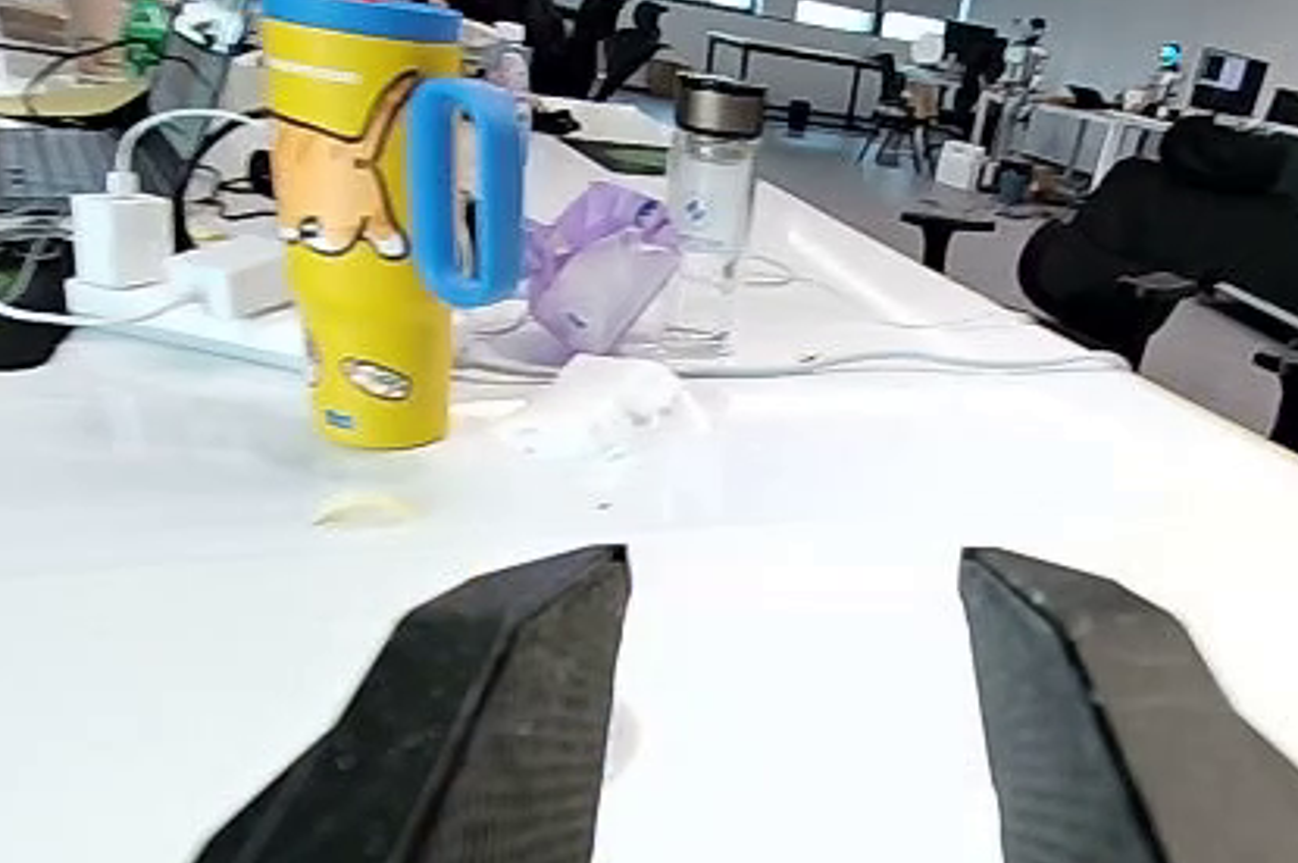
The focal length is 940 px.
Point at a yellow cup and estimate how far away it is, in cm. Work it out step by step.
Pixel: (370, 95)
Edge pixels: (385, 2), (416, 445)
Size in the image = √((416 − 385)² + (445 − 2)²) = 444 px
Physical size ≈ 18.4 cm
Depth = focal length × physical size / size in the image = 940 × 18.4 / 444 = 39.0 cm
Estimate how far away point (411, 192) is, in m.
0.392
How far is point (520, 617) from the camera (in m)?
0.073
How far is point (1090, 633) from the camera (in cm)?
7.2
